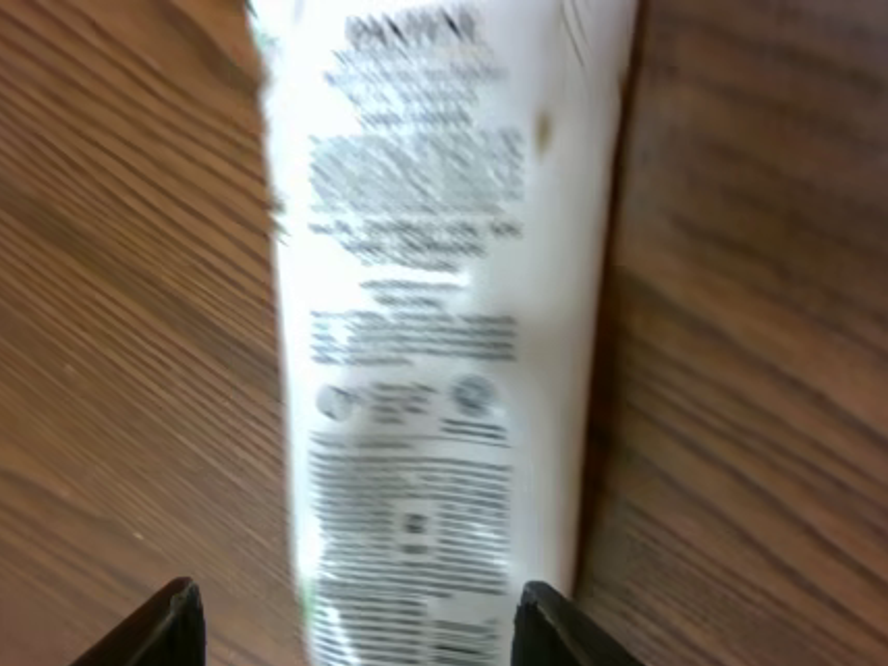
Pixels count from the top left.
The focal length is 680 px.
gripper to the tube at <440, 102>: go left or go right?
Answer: right
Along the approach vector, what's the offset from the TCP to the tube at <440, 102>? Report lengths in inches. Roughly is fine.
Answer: 2 inches
